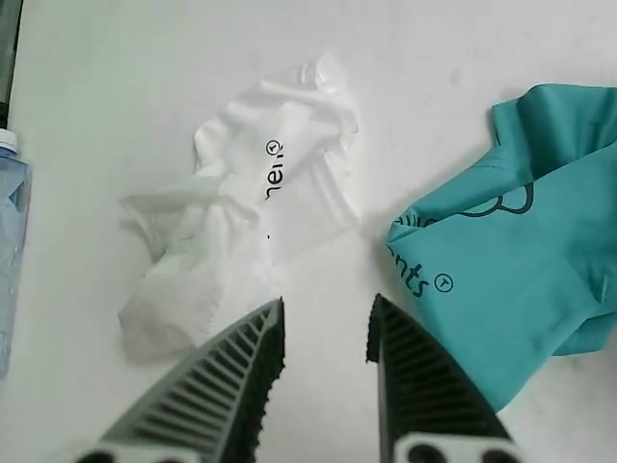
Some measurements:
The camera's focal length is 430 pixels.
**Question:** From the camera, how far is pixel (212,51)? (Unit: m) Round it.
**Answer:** 0.40 m from the camera.

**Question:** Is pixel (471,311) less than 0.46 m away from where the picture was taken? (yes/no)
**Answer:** yes

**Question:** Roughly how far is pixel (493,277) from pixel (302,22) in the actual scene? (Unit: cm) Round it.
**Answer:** 26 cm or so.

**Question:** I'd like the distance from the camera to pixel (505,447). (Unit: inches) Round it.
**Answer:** I'd say 3 in.

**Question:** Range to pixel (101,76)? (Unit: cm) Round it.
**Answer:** About 43 cm.

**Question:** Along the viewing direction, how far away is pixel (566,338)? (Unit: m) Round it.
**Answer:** Depth: 0.26 m.

